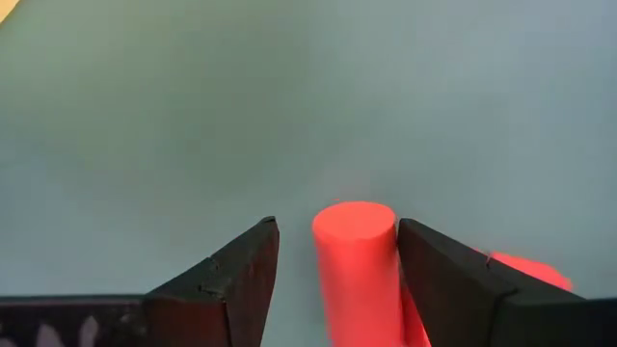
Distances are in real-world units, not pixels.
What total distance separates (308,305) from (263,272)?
6.9 centimetres

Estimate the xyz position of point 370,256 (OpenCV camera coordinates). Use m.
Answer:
(0.019, 0.025, 0.098)

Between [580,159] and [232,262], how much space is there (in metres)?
0.149

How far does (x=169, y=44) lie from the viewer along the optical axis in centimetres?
10.4

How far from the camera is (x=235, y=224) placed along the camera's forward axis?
12.7 cm

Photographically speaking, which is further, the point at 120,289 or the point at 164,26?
the point at 120,289

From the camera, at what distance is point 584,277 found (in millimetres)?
153

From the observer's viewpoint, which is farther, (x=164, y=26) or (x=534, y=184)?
(x=534, y=184)

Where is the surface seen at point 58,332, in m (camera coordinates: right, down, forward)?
(-0.029, 0.018, 0.035)

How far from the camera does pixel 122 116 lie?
0.109 meters

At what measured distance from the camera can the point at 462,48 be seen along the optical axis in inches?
4.45

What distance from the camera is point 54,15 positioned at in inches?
3.86

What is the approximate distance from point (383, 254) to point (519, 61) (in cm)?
9.0

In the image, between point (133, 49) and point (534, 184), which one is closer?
point (133, 49)

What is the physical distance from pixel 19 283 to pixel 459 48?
0.195m

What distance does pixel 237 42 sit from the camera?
0.347 ft

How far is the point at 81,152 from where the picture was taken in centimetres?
11.2

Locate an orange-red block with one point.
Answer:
(356, 260)
